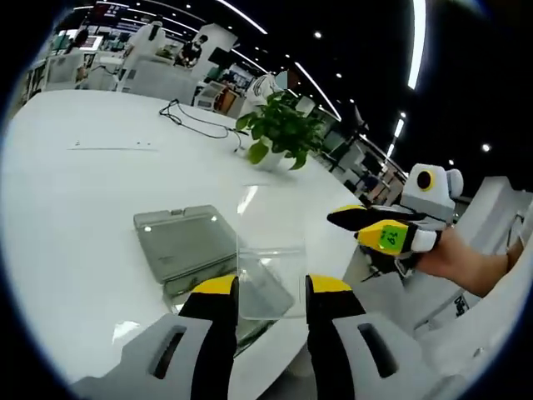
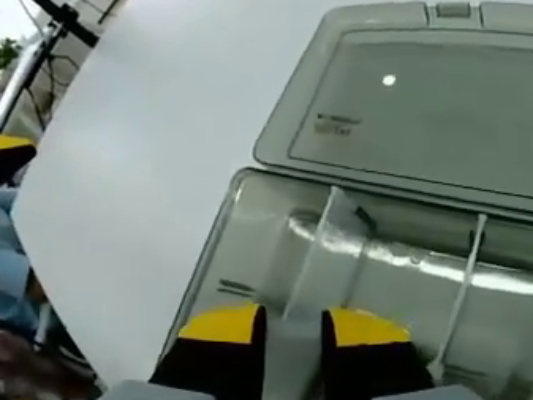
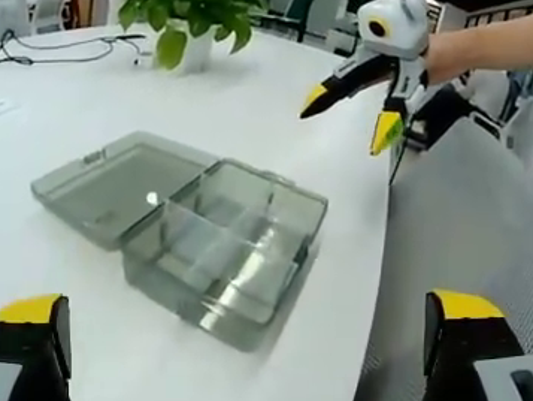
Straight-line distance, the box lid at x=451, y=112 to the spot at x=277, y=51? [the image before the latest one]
The distance is about 164 mm.
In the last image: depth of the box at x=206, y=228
Approximately 232 mm.
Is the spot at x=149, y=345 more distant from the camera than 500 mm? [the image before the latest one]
No
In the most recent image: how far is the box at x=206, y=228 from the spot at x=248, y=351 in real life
approx 96 mm
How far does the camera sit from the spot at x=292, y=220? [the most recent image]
Estimated at 320 mm.
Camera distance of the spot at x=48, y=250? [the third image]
Around 217 mm.
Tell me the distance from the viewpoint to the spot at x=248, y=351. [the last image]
About 207 mm.
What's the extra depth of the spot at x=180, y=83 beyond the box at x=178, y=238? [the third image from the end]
594 mm more distance.
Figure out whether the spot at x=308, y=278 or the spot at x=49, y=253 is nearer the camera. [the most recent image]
I'd say the spot at x=49, y=253.
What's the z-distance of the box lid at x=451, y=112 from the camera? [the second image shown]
The depth is 129 mm.
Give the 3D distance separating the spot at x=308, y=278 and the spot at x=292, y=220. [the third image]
It's about 66 mm.
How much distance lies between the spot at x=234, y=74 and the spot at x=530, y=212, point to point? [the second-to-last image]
Roughly 244 mm in a straight line.
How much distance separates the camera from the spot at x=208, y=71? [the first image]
The depth is 2759 mm.
